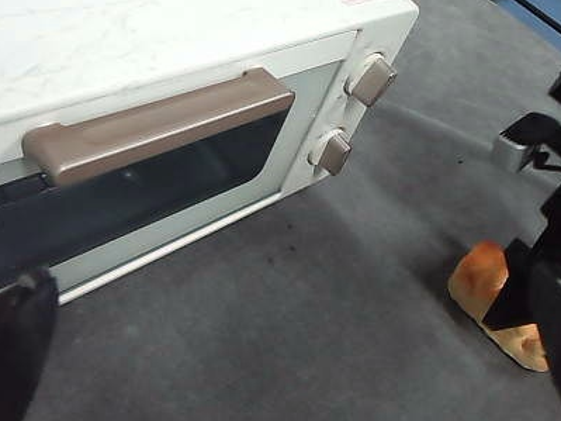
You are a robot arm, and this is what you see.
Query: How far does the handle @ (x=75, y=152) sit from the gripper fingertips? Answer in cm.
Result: About 16.9 cm.
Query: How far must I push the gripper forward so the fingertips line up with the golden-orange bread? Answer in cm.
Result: About 33.3 cm.
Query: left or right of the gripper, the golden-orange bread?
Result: Right.
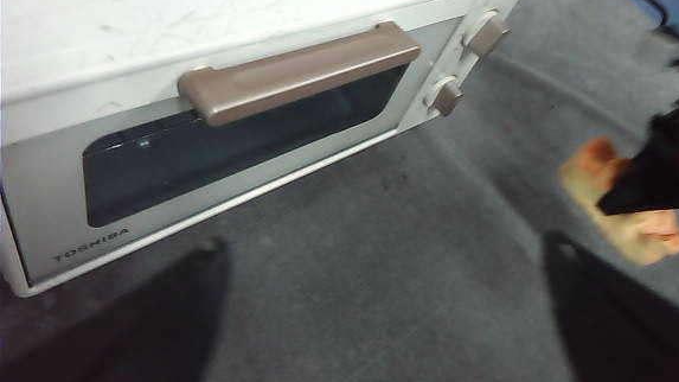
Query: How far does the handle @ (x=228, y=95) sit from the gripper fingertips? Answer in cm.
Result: About 14.6 cm.
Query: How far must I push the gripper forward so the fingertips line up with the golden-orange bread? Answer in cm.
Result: About 27.2 cm.
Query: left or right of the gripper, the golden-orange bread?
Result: Right.
